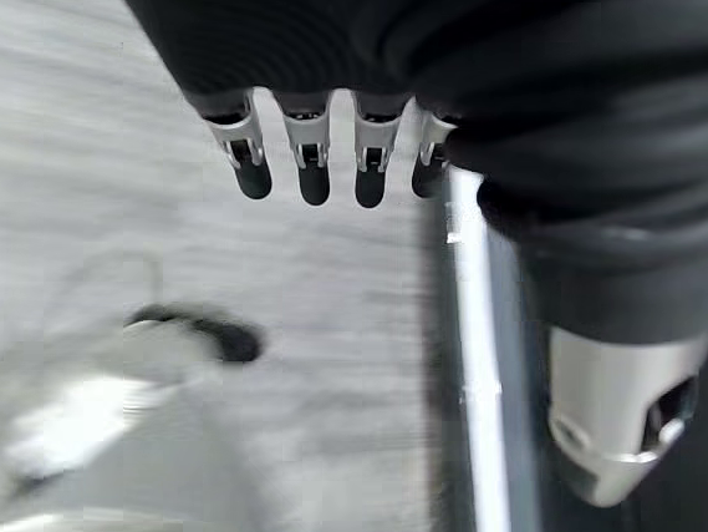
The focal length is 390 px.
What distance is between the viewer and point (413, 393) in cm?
71.7

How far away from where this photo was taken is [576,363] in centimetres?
6.3

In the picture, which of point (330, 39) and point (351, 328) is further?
point (351, 328)

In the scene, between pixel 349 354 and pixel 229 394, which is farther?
pixel 349 354

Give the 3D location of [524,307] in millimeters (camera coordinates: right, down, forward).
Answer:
(302, 73, 676)

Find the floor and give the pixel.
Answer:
(90, 150)

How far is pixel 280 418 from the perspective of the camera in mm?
619

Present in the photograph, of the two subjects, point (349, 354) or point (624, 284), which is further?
point (349, 354)

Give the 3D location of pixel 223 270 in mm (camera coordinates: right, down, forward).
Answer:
(-214, 9, 650)

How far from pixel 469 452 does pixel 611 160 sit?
63.0cm

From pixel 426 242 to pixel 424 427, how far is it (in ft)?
1.21

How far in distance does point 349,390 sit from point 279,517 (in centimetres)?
21.4

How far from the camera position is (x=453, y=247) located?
667 millimetres

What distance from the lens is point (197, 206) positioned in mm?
663

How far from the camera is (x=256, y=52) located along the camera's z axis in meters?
0.08

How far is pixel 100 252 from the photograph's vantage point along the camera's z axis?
597 millimetres

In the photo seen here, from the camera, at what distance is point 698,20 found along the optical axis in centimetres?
4.0

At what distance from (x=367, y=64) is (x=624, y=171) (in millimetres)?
49
